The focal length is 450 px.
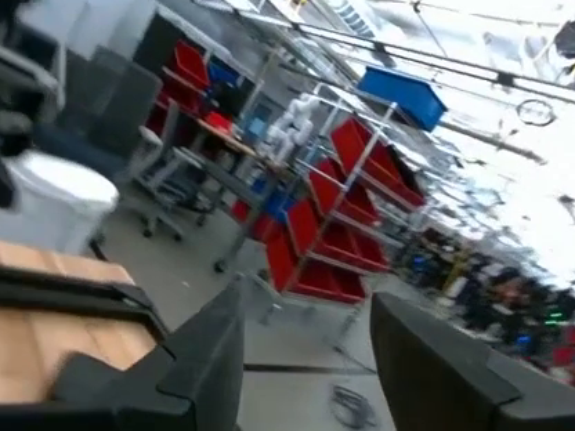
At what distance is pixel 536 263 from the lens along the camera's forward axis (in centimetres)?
452.4

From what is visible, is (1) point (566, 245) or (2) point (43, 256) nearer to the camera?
(2) point (43, 256)

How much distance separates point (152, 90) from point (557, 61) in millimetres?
3167

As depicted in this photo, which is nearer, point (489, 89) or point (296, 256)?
point (296, 256)

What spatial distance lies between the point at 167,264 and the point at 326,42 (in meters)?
3.03

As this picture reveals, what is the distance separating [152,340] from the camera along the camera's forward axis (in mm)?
642

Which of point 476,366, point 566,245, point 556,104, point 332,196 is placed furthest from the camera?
point 566,245

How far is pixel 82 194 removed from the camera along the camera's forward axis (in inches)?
61.60

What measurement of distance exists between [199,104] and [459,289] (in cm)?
332.7

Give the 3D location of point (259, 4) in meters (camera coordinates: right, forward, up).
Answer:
(-0.315, 4.920, 2.290)

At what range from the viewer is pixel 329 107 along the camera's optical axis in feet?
11.01

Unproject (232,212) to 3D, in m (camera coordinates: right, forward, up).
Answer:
(-0.474, 3.845, 0.028)

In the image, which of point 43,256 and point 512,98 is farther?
point 512,98

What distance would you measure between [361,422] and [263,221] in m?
1.62

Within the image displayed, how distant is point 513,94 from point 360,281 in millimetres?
2087

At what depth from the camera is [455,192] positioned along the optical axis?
4.93 meters

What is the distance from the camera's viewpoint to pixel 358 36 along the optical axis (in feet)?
15.54

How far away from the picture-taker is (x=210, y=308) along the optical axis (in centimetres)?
9.1

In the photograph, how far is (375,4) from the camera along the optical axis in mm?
4606

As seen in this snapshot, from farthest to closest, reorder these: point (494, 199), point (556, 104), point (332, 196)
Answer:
point (494, 199) > point (556, 104) > point (332, 196)

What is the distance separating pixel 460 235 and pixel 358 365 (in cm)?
228.9

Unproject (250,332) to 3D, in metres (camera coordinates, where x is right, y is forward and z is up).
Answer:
(-0.238, 2.843, -0.751)

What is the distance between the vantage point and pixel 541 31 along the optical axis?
3618 mm
